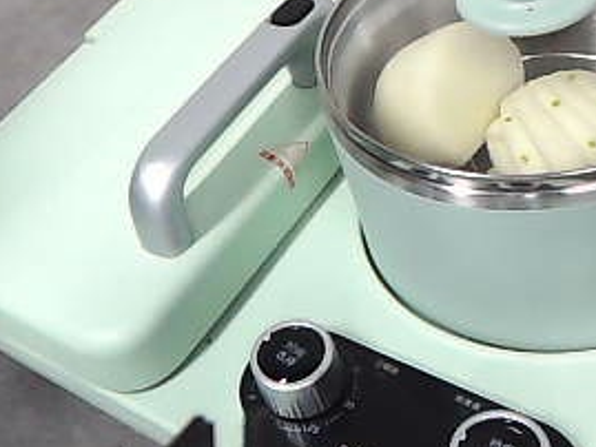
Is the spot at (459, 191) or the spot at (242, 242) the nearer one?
the spot at (459, 191)
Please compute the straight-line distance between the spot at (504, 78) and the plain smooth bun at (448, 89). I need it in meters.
0.024m
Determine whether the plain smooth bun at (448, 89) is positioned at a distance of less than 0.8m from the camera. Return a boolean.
true
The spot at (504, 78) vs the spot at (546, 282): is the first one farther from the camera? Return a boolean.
true
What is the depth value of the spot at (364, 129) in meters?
0.390m
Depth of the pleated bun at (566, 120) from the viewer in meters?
0.360m
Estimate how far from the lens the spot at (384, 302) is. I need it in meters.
0.407m
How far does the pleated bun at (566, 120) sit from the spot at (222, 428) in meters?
0.171m
